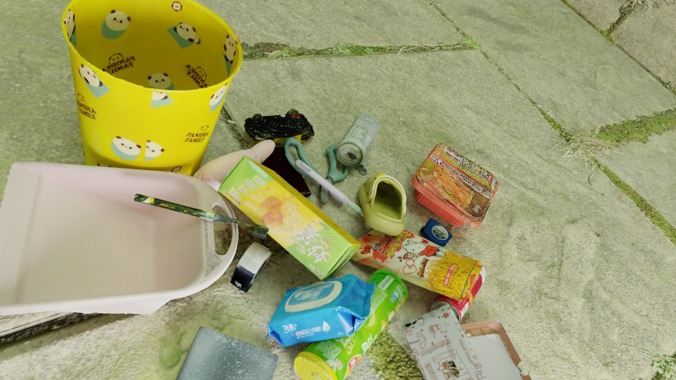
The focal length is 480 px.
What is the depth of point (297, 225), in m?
0.727
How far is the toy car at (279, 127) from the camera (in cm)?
97.2
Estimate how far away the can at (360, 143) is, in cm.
101.6
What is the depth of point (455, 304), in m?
0.834
